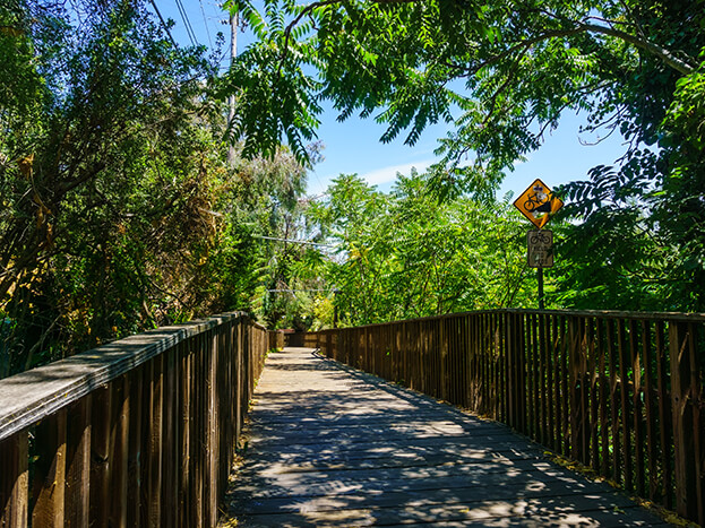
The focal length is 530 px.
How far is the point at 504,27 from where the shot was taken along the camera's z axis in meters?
5.41

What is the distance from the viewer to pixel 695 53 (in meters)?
4.76

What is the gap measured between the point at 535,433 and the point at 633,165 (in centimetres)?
297

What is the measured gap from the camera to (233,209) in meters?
11.8

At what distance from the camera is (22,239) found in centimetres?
572

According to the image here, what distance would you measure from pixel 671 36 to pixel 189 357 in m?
5.06

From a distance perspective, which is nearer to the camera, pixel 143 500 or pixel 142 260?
pixel 143 500

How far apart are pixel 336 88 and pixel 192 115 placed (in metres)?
3.10

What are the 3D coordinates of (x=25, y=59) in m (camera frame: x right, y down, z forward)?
(-3.08, -1.93, 4.97)

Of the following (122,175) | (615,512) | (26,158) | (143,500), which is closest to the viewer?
(143,500)

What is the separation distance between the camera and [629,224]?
451 cm

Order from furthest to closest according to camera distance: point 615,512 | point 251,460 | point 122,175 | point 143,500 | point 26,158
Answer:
point 122,175
point 26,158
point 251,460
point 615,512
point 143,500

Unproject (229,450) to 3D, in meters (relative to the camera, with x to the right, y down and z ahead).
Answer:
(-0.83, 1.25, 3.54)

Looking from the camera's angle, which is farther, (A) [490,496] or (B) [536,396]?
(B) [536,396]

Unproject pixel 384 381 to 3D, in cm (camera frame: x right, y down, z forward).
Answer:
(58, 215, 965)

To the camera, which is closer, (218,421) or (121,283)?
(218,421)

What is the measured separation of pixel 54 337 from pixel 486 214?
7.79m

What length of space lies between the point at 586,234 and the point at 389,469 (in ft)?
8.70

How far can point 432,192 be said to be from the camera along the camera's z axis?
7.10 meters

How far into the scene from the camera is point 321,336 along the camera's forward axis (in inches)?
982

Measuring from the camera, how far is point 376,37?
4524 millimetres

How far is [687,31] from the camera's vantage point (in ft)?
15.3

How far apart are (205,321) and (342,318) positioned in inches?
833
